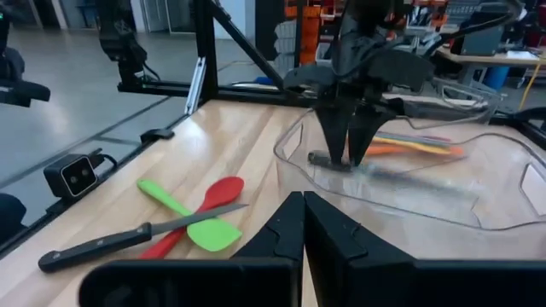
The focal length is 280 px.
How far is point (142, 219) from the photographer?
1.126 ft

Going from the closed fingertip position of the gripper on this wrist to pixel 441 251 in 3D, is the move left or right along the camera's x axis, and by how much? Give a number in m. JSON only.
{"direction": "right", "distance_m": 0.181}

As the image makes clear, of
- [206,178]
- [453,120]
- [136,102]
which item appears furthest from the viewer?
[136,102]

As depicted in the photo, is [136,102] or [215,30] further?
[136,102]

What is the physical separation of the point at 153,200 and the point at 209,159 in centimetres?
12.4

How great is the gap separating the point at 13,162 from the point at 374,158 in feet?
8.19

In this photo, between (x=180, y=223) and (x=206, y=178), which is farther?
(x=206, y=178)

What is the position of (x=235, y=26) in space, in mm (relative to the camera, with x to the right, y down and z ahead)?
(-91, -299, 639)

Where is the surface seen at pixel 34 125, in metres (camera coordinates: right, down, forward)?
(-2.181, -0.263, 2.471)

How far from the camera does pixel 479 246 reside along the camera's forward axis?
1.045ft

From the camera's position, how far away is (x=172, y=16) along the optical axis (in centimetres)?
492.8

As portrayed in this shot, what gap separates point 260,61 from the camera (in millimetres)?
665

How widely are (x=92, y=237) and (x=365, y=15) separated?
38.6cm

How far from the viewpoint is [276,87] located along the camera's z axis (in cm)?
76.6

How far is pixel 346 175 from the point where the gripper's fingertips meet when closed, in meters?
0.35

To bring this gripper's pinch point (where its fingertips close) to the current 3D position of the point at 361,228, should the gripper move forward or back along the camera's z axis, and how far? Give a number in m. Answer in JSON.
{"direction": "back", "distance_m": 0.036}

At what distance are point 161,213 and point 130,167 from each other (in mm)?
138

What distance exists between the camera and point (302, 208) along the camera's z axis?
3.42 inches

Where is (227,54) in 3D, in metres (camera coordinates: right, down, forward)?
(-0.707, -1.519, 4.143)

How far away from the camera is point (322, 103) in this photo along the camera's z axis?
0.31 meters

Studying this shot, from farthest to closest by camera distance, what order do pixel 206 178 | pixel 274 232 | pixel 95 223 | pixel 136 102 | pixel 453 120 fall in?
pixel 136 102 > pixel 453 120 > pixel 206 178 > pixel 95 223 > pixel 274 232

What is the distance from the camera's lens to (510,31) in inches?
80.59

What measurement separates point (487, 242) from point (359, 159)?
0.582 ft

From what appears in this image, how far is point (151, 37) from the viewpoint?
5196mm

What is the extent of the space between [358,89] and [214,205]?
0.23m

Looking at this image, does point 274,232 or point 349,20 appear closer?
point 274,232

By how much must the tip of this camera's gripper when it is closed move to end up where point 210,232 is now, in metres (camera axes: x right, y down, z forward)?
(-0.080, 0.067, 0.191)
